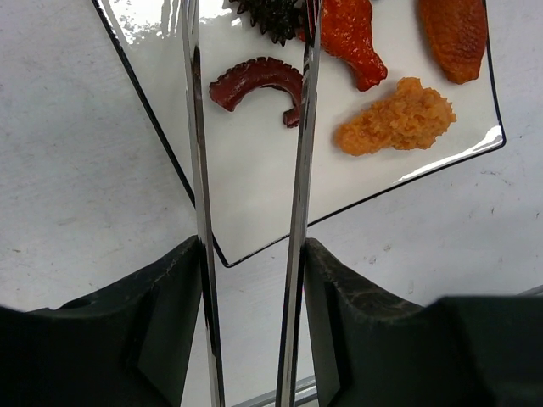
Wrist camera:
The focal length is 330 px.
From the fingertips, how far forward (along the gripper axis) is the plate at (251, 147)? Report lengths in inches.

3.2 inches

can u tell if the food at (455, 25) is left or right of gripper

right

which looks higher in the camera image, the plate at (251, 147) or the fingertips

the plate at (251, 147)

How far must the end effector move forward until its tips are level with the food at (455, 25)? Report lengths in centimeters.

12.7 centimeters

